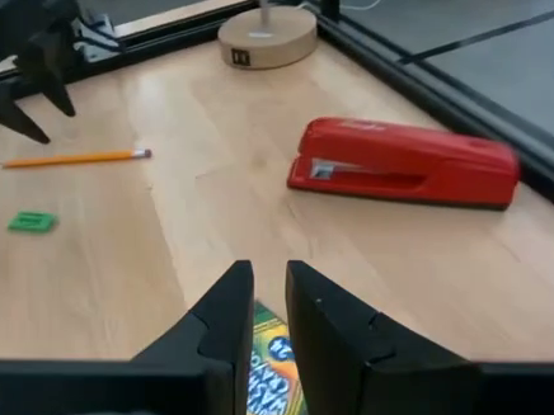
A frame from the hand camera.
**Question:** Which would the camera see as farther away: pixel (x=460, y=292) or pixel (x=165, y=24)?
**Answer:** Pixel (x=165, y=24).

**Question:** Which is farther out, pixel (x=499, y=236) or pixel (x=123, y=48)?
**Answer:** Pixel (x=123, y=48).

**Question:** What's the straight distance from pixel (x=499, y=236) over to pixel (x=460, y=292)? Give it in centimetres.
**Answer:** 6.4cm.

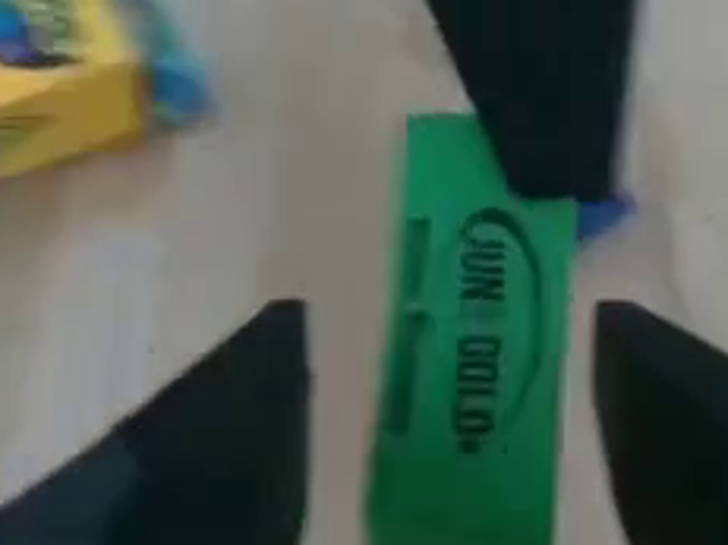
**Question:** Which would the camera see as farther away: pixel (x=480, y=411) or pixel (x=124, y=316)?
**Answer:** Pixel (x=124, y=316).

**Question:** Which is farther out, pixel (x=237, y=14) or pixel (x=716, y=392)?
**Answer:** Pixel (x=237, y=14).

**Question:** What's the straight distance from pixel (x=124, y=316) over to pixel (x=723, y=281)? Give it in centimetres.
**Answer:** 14.0cm.

